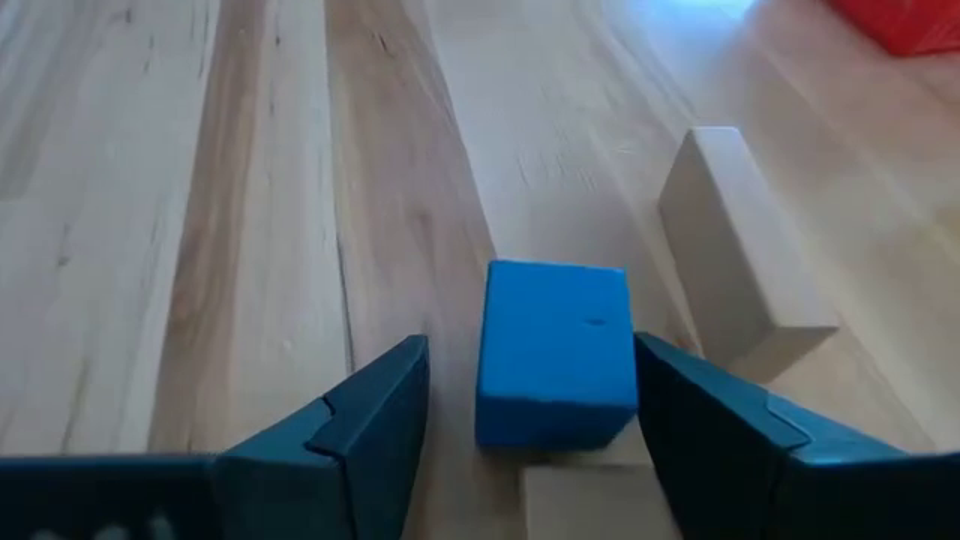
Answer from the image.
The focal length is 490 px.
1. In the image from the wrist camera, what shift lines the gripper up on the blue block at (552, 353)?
Right 0.2 centimetres and up 0.9 centimetres
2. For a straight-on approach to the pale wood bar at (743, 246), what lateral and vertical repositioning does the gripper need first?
Right 4.7 centimetres and up 2.3 centimetres
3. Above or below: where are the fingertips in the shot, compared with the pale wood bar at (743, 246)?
Below
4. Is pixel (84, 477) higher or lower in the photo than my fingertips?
Lower
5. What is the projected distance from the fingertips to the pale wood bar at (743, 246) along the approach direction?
0.9 centimetres
